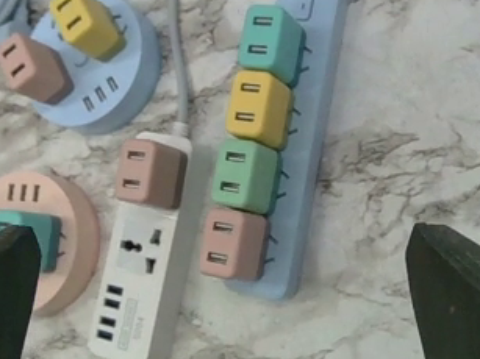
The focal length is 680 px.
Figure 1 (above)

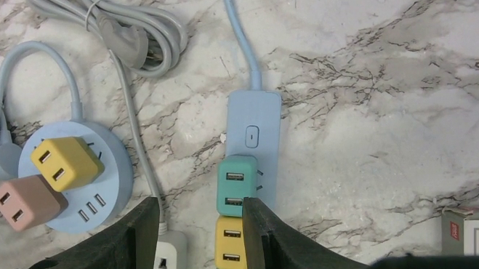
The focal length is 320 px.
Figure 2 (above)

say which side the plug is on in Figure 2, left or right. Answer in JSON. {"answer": "left"}
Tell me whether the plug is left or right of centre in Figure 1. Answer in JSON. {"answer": "left"}
